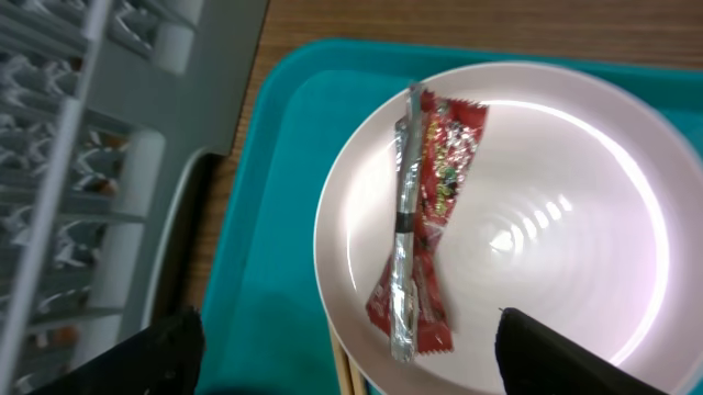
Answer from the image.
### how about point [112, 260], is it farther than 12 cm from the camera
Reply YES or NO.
YES

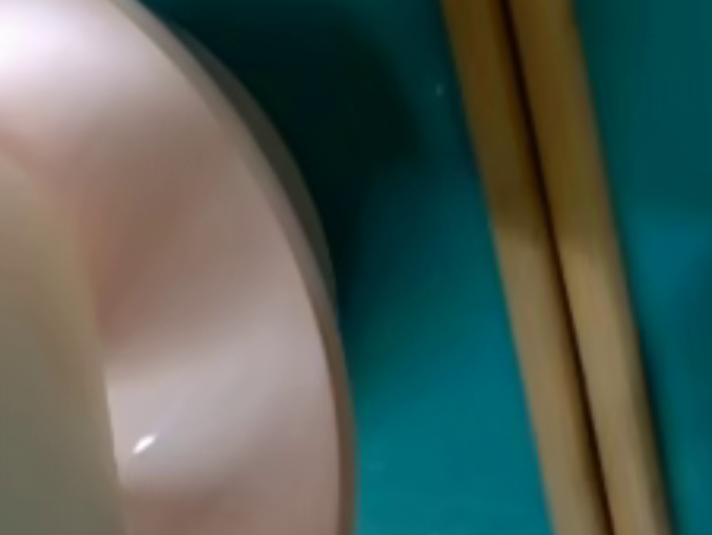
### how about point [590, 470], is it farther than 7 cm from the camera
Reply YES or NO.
YES

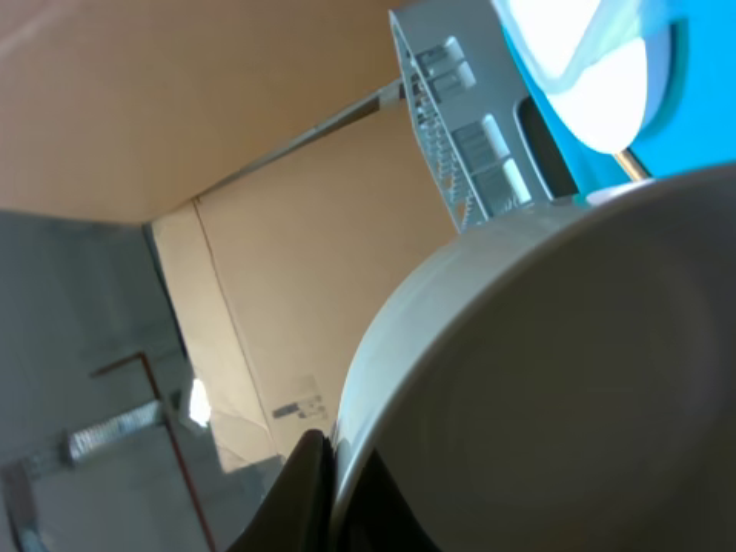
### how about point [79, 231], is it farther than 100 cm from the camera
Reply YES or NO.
YES

